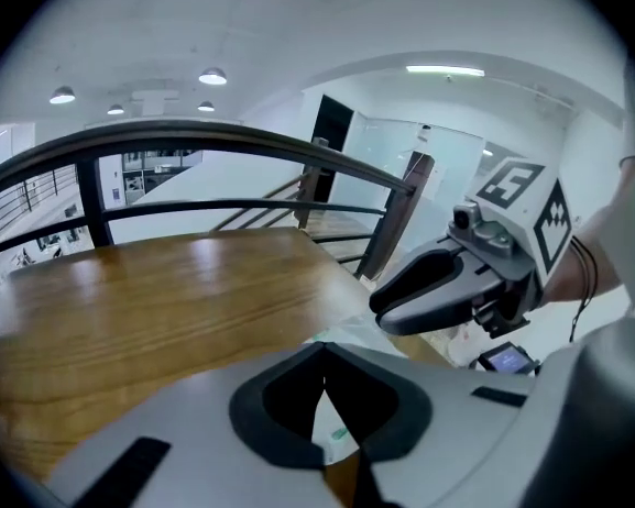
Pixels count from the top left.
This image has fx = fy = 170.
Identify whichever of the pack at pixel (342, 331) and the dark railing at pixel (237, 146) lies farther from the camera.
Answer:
dark railing
